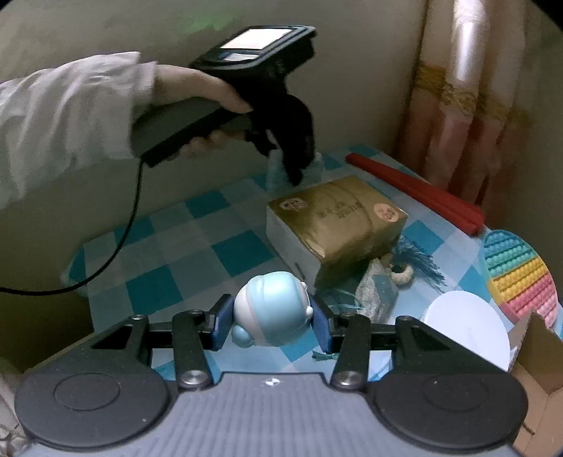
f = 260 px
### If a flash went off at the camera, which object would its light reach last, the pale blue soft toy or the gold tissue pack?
the gold tissue pack

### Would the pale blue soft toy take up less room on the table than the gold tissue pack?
yes

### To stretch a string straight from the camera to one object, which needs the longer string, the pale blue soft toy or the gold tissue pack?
the gold tissue pack

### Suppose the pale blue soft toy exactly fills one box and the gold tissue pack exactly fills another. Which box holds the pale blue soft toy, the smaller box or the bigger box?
the smaller box

